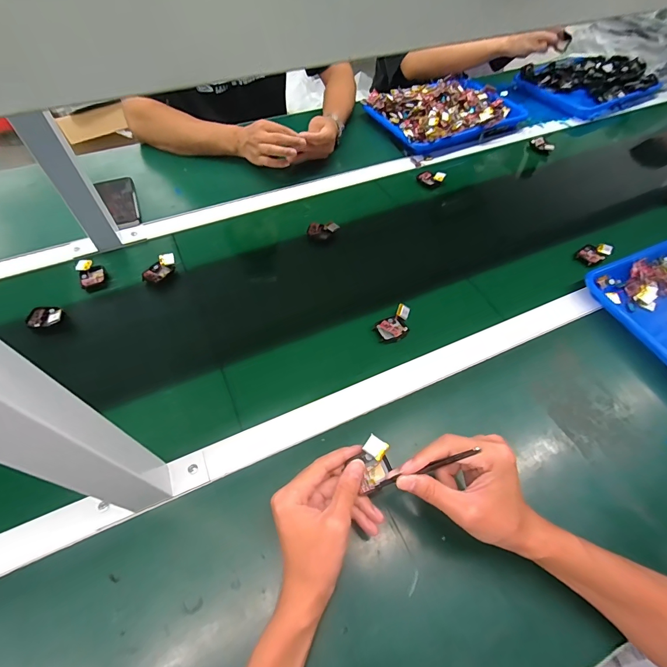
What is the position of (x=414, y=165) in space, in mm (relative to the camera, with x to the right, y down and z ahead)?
(170, -354, 759)

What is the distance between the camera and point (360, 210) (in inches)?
29.69

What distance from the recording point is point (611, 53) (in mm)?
1015

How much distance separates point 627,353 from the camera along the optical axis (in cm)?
51.8

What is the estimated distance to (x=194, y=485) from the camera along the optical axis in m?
0.40

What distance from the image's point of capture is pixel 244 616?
33.8 centimetres

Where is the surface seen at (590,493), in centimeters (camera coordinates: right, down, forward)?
(29.0, 18.0, 40.7)

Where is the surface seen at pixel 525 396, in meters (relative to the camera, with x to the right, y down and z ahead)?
(0.249, 0.082, 0.470)

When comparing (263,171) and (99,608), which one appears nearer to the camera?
(99,608)

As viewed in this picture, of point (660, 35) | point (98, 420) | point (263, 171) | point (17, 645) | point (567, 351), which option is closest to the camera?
point (98, 420)

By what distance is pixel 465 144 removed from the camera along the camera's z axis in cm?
79.4

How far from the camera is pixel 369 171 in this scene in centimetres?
72.9

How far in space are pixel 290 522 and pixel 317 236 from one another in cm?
46.2

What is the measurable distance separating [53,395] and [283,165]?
594mm

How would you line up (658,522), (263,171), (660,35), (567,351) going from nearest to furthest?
1. (658,522)
2. (567,351)
3. (263,171)
4. (660,35)

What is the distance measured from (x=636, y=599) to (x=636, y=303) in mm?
413

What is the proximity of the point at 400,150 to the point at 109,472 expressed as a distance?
0.78 meters

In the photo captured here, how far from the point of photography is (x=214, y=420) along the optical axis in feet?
1.44

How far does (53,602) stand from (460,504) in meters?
0.39

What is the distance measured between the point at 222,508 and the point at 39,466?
0.18 m

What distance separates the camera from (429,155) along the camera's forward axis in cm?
77.1

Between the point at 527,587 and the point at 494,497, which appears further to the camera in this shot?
the point at 527,587

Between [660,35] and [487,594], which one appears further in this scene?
[660,35]
